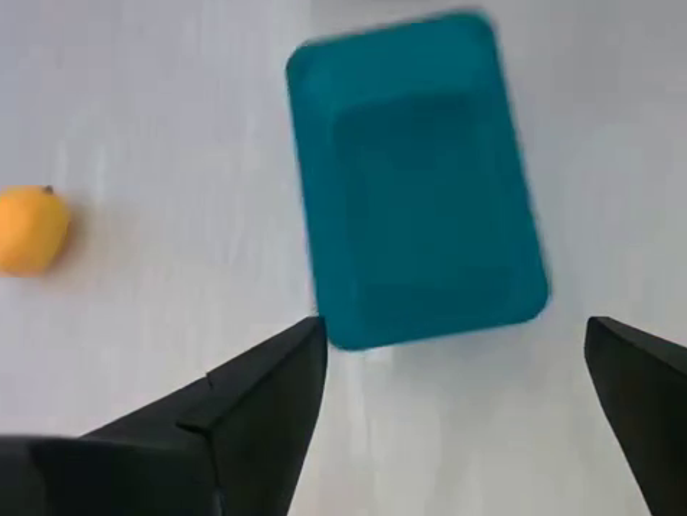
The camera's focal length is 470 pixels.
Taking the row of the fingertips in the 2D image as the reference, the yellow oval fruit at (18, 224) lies above it.
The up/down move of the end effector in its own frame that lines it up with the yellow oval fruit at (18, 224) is 0.02 metres down.
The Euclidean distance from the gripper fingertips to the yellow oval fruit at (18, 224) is 0.33 metres.
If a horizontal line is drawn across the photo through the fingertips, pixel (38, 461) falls below it.
